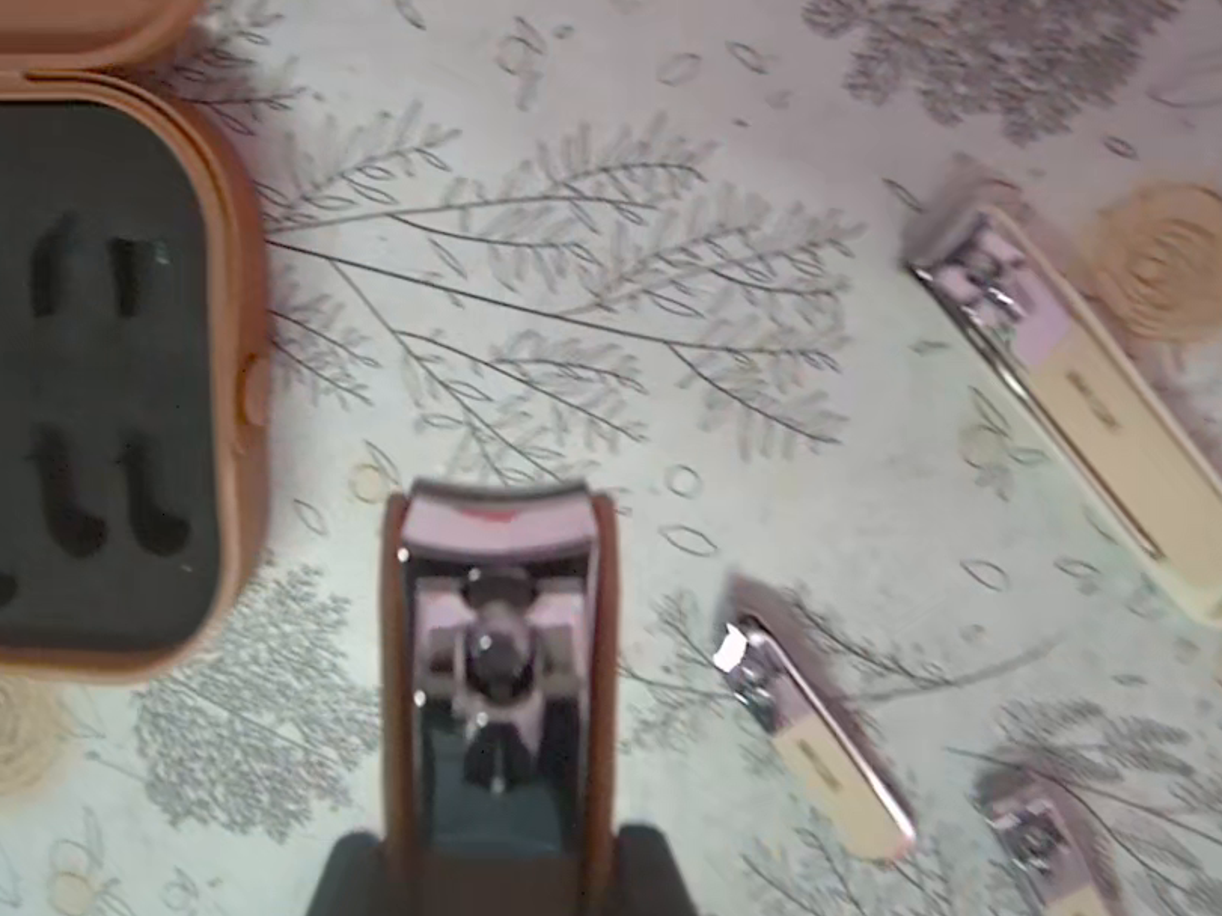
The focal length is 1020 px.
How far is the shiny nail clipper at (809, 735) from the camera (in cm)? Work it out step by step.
True size ≈ 5.9 cm
Endpoints: (728, 590), (880, 861)
Size in pixels = √((880 - 728)² + (861 - 590)²) = 311 px
Depth = focal length · true size / size in pixels = 1020 · 5.9 / 311 = 19.4 cm
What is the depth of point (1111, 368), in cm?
17.4
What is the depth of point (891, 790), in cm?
20.2
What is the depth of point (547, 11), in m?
0.188
